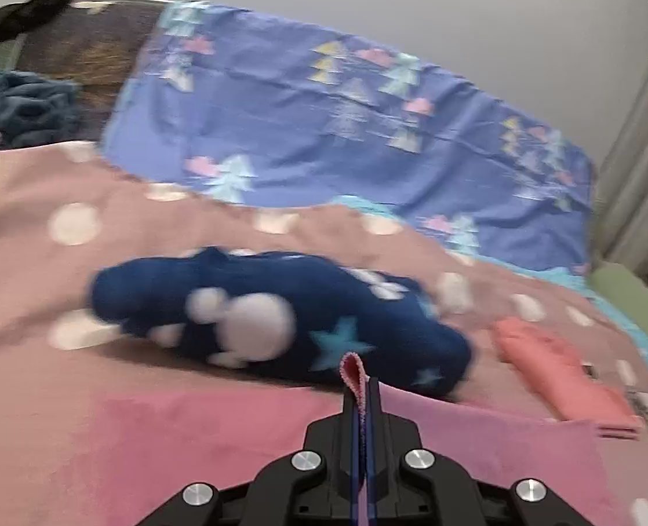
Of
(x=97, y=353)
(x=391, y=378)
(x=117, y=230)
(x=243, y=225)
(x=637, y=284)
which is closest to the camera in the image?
(x=97, y=353)

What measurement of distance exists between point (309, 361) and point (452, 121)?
2.756ft

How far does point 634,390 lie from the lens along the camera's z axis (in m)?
0.534

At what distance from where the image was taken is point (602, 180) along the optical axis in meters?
1.241

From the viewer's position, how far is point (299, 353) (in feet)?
1.010

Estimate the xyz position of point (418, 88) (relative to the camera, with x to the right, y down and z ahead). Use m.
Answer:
(0.239, -0.475, 0.853)

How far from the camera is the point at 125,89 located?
26.35 inches

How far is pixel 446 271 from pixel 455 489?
54.1 centimetres

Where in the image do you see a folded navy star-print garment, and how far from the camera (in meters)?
[281, 323], 0.301 meters

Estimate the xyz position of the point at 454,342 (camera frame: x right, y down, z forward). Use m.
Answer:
(0.133, 0.080, 0.343)

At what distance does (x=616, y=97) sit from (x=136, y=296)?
178.1cm

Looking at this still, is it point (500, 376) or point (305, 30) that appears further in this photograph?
point (305, 30)

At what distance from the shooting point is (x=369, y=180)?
86.2cm

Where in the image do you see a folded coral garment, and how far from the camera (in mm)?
(559, 381), 403 mm

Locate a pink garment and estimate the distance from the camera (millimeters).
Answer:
(182, 462), 199 millimeters

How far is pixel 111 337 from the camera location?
29.6 cm

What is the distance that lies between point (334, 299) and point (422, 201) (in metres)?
0.651

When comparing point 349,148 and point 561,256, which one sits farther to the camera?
point 561,256

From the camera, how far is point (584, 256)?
1004 mm

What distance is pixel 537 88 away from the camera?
1028mm
